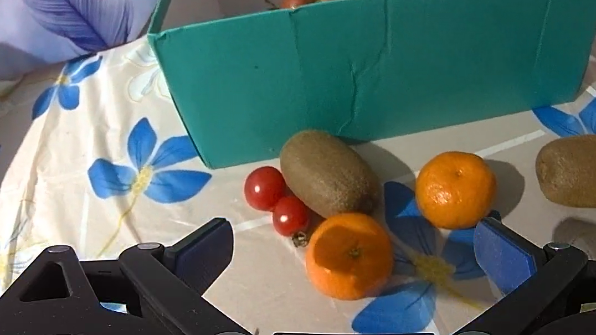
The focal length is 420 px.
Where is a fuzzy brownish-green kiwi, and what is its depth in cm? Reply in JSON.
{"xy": [324, 172], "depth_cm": 21.8}
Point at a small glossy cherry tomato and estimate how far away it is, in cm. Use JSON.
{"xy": [266, 187], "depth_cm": 23.3}
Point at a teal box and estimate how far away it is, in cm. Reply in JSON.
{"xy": [468, 15], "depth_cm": 21.8}
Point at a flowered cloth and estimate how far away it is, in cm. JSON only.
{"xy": [78, 154], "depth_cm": 28.6}
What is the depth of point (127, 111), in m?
0.319
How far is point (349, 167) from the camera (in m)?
0.221
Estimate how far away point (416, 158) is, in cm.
26.6
